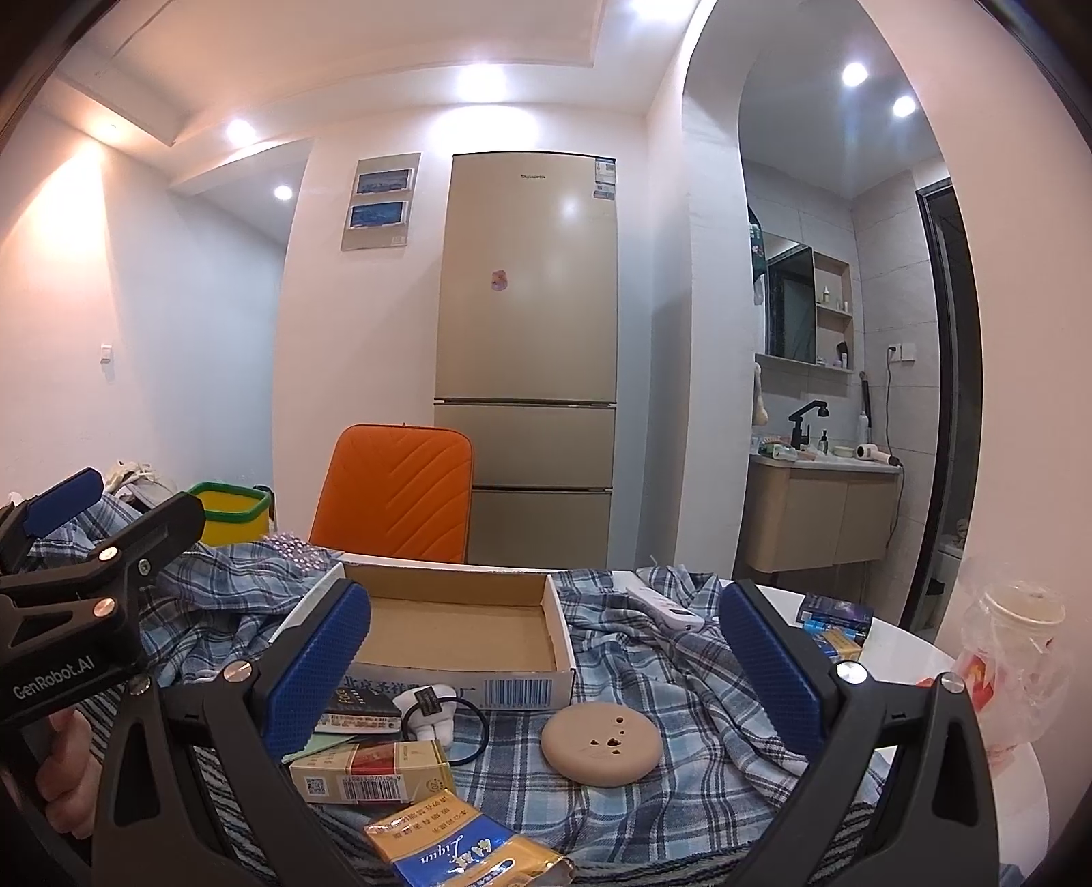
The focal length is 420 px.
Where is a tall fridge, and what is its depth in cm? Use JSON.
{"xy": [529, 272], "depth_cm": 110.3}
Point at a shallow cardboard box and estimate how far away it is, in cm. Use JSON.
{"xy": [486, 632], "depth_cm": 38.5}
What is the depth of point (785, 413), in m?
1.679
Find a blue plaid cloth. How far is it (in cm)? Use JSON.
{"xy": [703, 731], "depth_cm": 24.3}
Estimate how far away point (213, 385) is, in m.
2.340
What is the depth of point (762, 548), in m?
1.343
